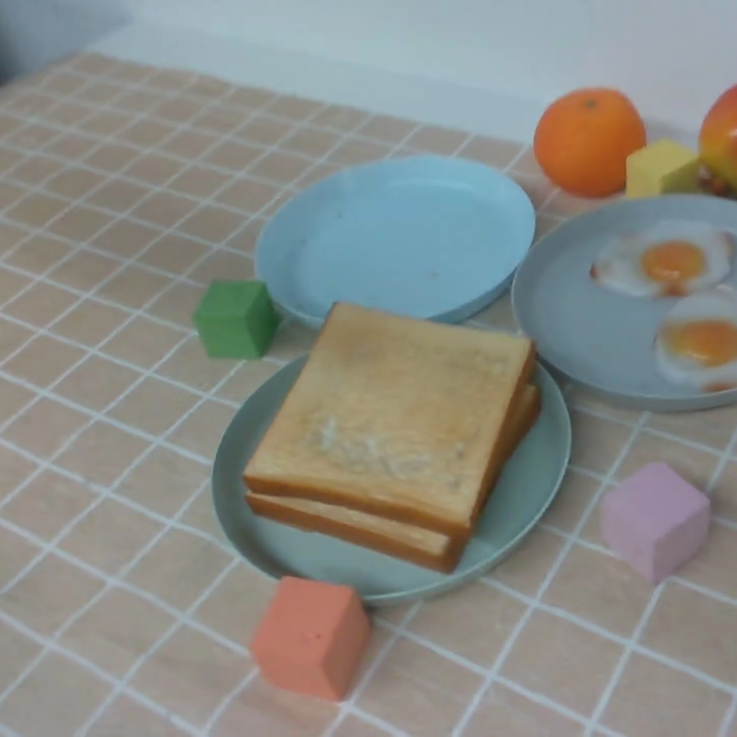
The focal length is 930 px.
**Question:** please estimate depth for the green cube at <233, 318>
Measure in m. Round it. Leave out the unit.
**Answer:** 0.55

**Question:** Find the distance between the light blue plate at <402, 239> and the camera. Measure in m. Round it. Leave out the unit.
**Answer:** 0.63

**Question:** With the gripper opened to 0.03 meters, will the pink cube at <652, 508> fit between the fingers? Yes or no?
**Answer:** no

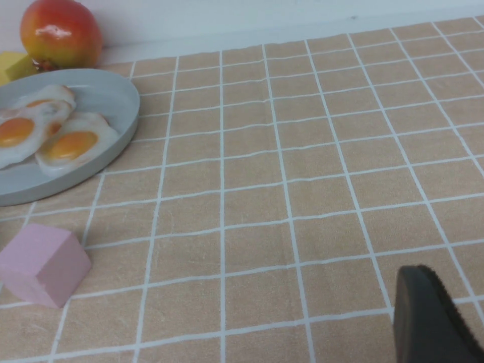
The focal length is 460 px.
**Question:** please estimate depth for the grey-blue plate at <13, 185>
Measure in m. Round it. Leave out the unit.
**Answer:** 0.37

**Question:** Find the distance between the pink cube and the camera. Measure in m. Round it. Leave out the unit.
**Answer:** 0.26

